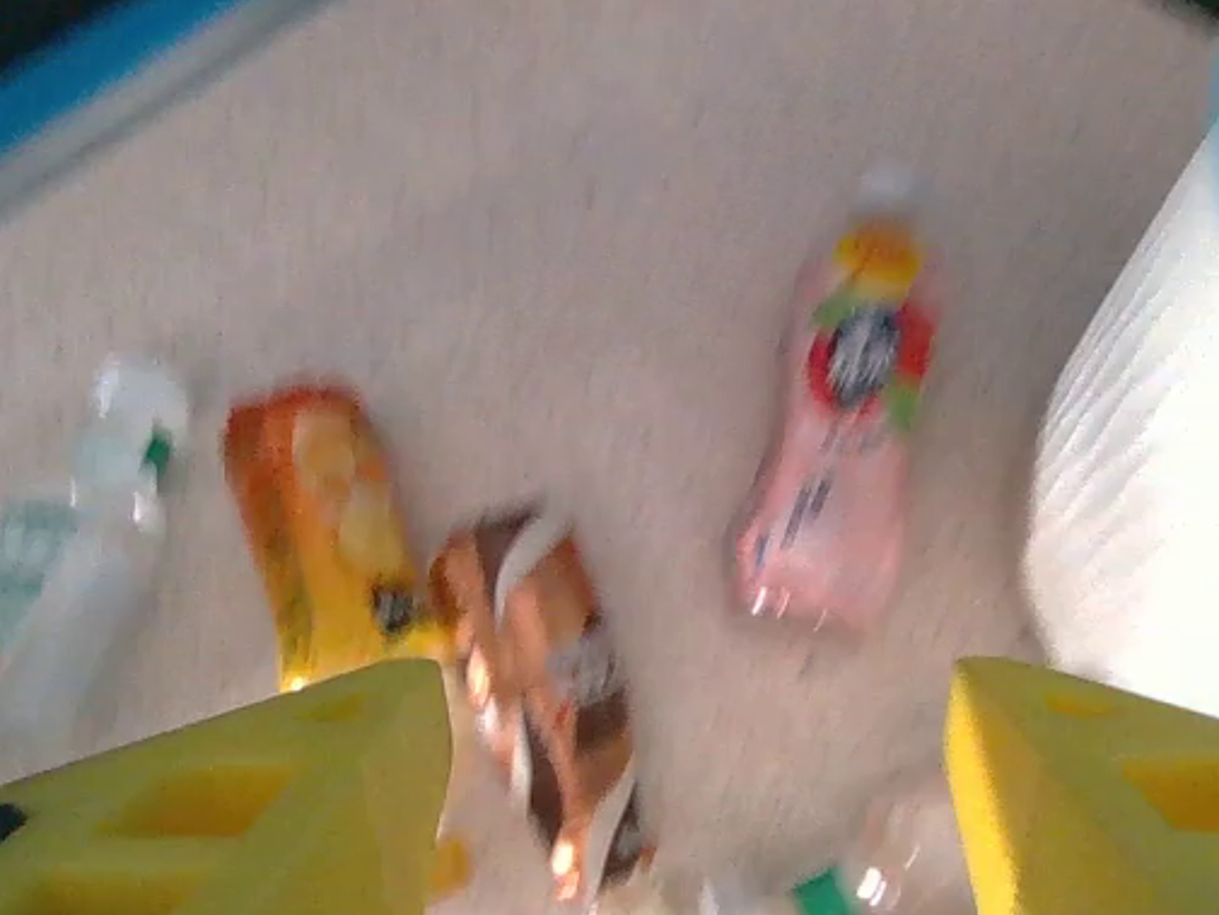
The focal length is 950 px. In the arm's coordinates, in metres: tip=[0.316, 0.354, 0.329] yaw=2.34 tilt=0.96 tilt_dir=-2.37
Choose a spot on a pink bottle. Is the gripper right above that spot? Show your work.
Pink bottle: pixel (819, 527)
Spot straight below the gripper: (700, 827)
Offset right in the image: about 0.046 m
Offset up in the image: about 0.098 m
Image right, in the arm's axes = (cos(yaw), sin(yaw)) = (cos(2.34), sin(2.34)) = (-0.696, 0.718)
Image up, in the arm's axes = (-sin(yaw), cos(yaw)) = (-0.718, -0.696)
Move = offset right * image right + offset up * image up = 0.046 * (-0.696, 0.718) + 0.098 * (-0.718, -0.696) = (-0.102, -0.035) m
New position = tip + move = (0.316, 0.354) + (-0.102, -0.035) = (0.214, 0.319) m
Length of the move = sqrt((-0.102)^2 + (-0.035)^2) = 0.108 m
Lined up (within 0.02 m)? 0.108 >= 0.02, so no
